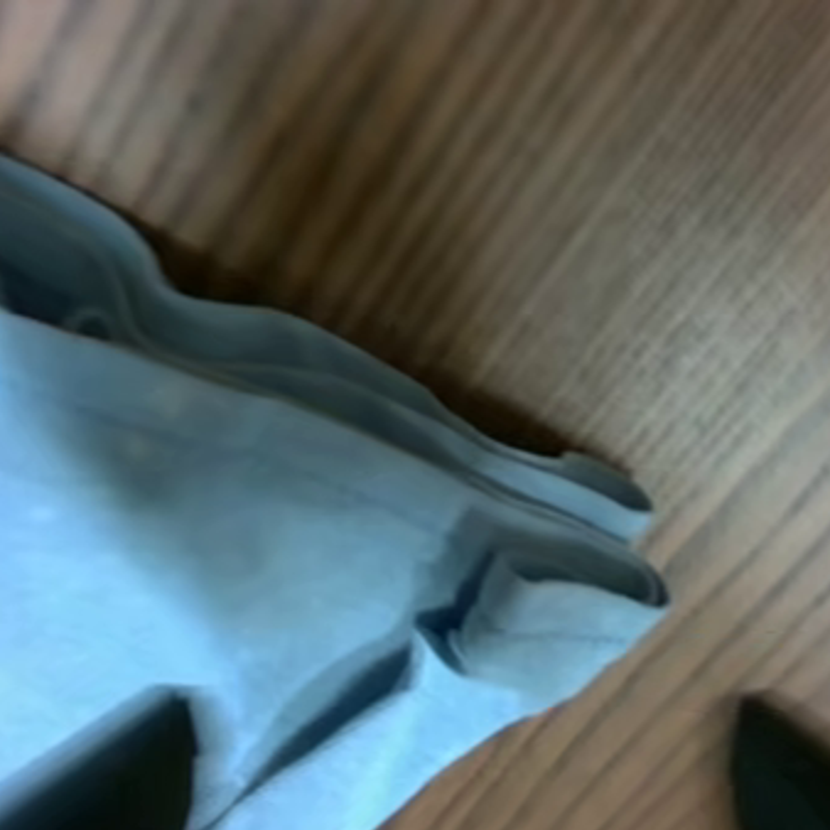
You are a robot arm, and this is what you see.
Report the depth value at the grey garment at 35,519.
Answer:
Maybe 0.117m.
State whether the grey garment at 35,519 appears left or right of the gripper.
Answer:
Left, I think.
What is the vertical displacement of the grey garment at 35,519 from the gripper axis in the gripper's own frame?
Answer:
0.012m up in the wrist view.
